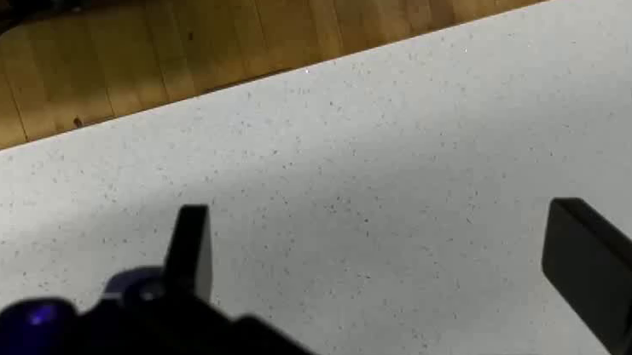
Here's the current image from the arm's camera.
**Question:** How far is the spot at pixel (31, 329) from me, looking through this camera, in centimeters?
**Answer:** 9.9 cm

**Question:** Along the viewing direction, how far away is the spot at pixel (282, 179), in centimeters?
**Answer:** 47.1 cm

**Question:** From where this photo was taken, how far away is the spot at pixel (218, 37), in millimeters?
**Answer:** 1290 mm

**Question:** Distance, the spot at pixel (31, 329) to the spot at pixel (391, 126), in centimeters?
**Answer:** 41.9 cm

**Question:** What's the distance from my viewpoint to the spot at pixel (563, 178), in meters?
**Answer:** 0.563 m

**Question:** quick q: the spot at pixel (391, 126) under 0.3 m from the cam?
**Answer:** no

